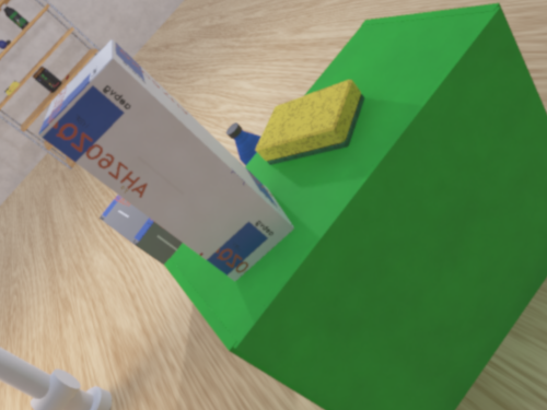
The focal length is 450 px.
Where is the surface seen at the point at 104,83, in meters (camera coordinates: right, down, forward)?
(-0.106, -0.076, 0.272)

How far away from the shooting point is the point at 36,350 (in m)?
1.288

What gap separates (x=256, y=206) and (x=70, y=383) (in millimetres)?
726

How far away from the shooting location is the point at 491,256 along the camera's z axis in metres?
0.469

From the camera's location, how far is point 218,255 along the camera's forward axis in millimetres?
361

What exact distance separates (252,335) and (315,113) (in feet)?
0.670

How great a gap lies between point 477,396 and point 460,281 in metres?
0.152

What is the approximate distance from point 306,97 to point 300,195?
10.7cm

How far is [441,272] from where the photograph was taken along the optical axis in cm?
43.4

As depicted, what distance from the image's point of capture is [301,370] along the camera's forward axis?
14.75 inches

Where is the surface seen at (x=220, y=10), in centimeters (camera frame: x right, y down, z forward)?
(-28.7, -105.2, 236.5)

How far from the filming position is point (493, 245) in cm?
46.5

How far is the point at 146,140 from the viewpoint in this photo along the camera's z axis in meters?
0.297

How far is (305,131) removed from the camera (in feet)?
1.320

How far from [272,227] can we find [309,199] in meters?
0.043

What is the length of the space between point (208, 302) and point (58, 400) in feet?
2.096

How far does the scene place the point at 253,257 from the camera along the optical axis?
37.3 centimetres

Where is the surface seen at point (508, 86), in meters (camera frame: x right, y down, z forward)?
(0.212, -0.107, 0.410)
